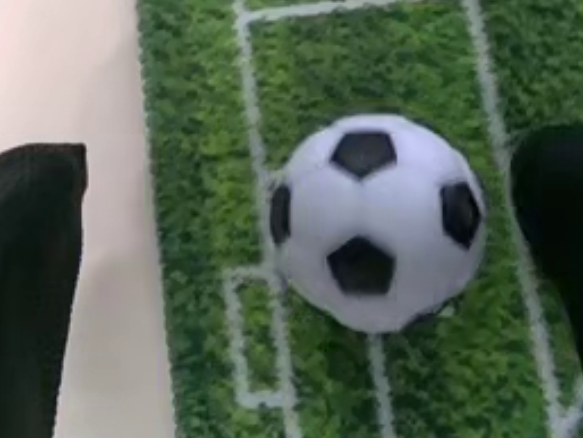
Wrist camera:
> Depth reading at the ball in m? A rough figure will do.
Approximately 0.09 meters
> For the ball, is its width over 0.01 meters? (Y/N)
Y
